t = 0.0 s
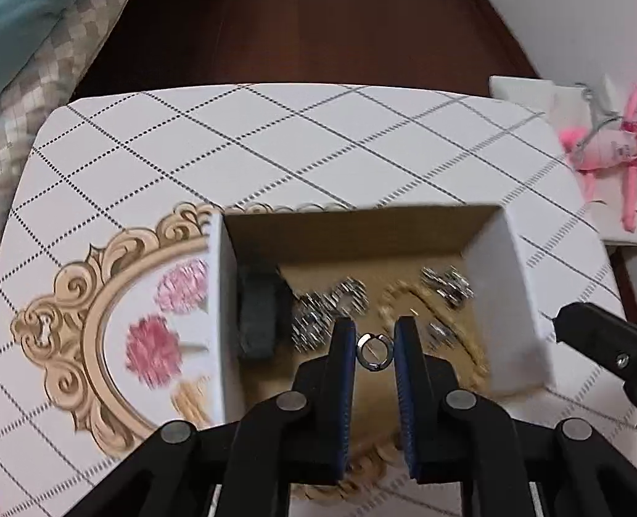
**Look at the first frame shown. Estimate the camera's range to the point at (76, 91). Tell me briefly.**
The point at (76, 91) is at a depth of 39.0 centimeters.

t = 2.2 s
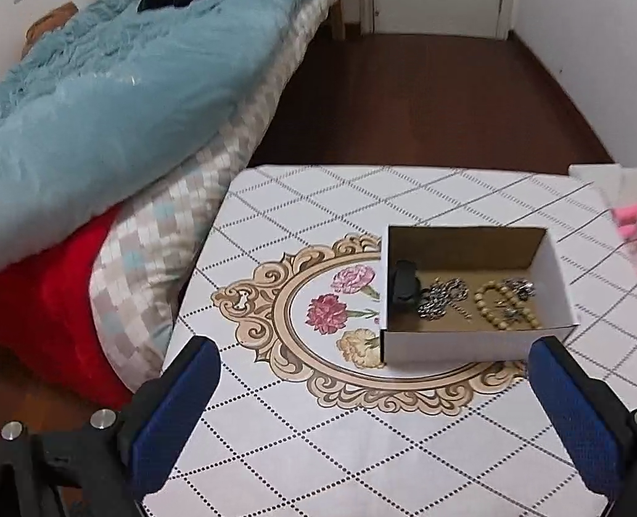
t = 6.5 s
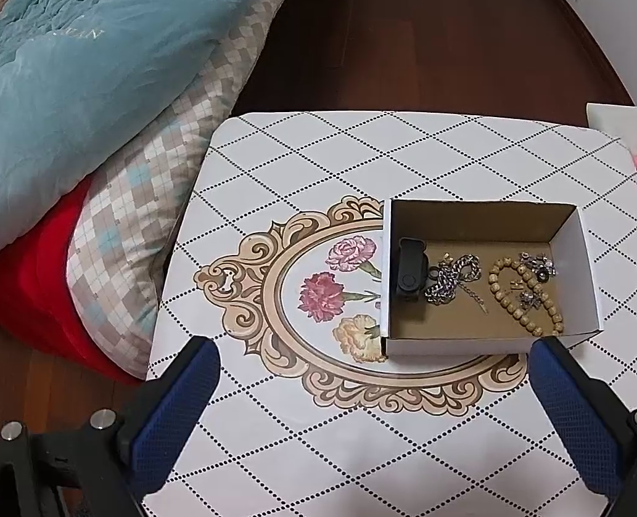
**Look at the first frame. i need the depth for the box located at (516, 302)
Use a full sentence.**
Looking through the camera, the box located at (516, 302) is about 20.4 centimeters away.

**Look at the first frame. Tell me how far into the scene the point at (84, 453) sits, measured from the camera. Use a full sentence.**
The z-distance from the camera to the point at (84, 453) is 19.9 centimeters.

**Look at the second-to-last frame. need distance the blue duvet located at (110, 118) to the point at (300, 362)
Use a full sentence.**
The estimated distance from the point at (300, 362) to the blue duvet located at (110, 118) is 39.3 centimeters.

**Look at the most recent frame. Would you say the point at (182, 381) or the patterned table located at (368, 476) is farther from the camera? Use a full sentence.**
Of the point at (182, 381) and the patterned table located at (368, 476), the one sitting further away is the patterned table located at (368, 476).

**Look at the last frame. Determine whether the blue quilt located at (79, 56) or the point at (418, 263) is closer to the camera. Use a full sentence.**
Of the blue quilt located at (79, 56) and the point at (418, 263), the one in front from the camera's view is the point at (418, 263).

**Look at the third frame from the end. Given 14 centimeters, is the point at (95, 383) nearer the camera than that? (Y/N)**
N

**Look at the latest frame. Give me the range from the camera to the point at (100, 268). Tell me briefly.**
The depth at the point at (100, 268) is 37.6 centimeters.

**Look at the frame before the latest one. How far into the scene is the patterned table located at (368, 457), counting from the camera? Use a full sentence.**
The patterned table located at (368, 457) sits 29.7 centimeters from the camera.

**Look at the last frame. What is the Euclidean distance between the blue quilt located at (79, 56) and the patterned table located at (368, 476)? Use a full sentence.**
Measured point to point, the blue quilt located at (79, 56) and the patterned table located at (368, 476) are 53.8 centimeters apart.

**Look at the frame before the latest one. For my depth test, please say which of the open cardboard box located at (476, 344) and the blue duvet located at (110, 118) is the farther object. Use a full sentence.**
Between the blue duvet located at (110, 118) and the open cardboard box located at (476, 344), the one that lies farther from the camera is the blue duvet.

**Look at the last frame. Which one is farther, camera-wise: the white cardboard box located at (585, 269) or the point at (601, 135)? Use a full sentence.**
Of the white cardboard box located at (585, 269) and the point at (601, 135), the one sitting further away is the point at (601, 135).

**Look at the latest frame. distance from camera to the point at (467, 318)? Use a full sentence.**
The point at (467, 318) has a depth from the camera of 31.7 centimeters.

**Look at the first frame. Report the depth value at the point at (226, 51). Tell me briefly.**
The depth at the point at (226, 51) is 95.5 centimeters.

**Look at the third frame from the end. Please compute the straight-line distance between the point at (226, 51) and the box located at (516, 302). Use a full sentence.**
A straight line from the point at (226, 51) to the box located at (516, 302) would be 105.0 centimeters long.

